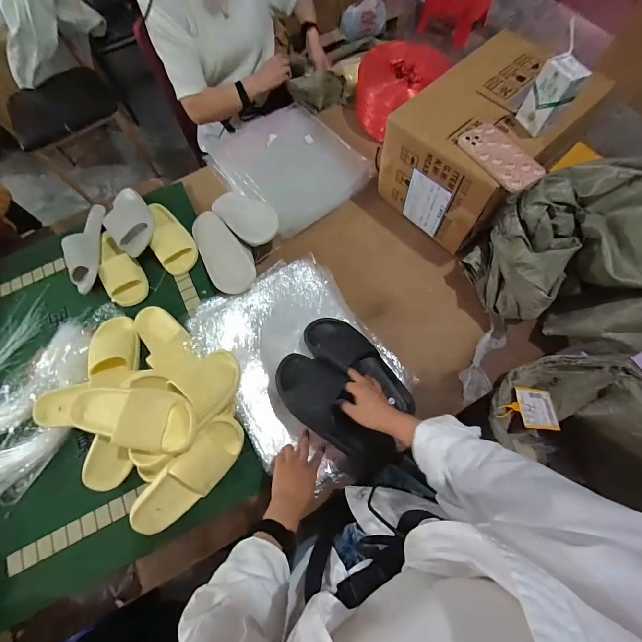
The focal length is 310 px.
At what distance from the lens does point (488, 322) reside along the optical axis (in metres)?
0.709

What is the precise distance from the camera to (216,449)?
598 mm

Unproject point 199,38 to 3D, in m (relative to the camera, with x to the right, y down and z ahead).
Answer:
(-0.333, -0.773, 0.844)

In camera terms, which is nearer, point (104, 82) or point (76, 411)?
point (76, 411)

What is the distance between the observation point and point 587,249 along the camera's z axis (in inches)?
24.07

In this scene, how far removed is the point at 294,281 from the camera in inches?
28.22

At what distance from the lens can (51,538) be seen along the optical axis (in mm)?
616

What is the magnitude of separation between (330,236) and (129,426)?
0.592m

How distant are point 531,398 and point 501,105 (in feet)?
1.977

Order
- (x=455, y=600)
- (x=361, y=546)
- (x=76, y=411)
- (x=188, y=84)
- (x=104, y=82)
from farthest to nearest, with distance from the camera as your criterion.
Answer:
(x=104, y=82), (x=188, y=84), (x=76, y=411), (x=361, y=546), (x=455, y=600)

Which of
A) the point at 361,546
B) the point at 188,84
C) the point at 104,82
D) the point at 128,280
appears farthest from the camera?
the point at 104,82

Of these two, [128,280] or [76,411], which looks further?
[128,280]

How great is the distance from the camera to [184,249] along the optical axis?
78.6 cm

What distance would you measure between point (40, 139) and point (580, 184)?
7.070ft

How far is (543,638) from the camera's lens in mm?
161

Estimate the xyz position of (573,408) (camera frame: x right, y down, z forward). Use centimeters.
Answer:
(53.3, 18.5, 65.1)

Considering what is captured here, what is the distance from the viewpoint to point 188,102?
0.936m

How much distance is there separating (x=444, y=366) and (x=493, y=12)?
2.320 metres

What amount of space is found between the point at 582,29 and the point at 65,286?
8.732ft

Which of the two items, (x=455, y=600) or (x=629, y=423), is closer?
(x=455, y=600)

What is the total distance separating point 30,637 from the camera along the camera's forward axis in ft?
1.902

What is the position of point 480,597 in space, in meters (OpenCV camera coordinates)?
(0.111, 0.193, 0.215)

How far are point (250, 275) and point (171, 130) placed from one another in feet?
5.295
